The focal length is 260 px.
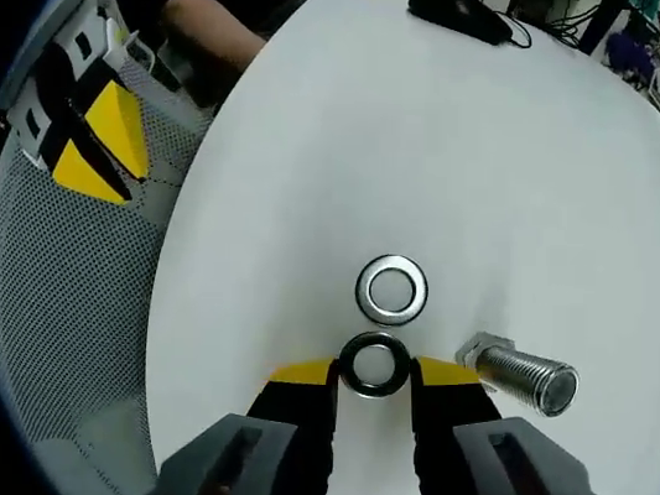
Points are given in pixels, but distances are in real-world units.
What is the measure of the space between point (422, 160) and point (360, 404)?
0.465 ft

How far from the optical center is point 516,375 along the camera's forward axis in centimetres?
6.8

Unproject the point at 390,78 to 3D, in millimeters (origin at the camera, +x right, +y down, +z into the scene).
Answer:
(41, -126, 161)

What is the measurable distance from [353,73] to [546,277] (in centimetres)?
19.6

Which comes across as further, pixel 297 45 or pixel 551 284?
pixel 297 45

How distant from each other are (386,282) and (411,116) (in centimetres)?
10.9

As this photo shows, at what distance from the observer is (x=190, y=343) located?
0.461ft

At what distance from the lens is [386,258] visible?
0.434 feet

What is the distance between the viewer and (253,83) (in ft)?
0.60

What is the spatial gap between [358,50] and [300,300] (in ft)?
0.66

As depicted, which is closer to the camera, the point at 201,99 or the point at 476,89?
the point at 476,89

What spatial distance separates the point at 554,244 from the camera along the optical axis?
116mm

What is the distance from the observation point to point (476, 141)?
0.14 metres

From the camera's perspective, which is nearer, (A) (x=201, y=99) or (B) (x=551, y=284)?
(B) (x=551, y=284)

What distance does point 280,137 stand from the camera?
16.1 cm

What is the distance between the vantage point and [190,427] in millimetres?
128

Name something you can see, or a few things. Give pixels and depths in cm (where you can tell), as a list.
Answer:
- threaded stud (526, 379): 6.1 cm
- white table (473, 172): 13.5 cm
- black mouse (455, 11)
- dark washer (374, 366): 12.1 cm

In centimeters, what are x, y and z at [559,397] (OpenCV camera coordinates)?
(6.9, 4.8, 4.7)
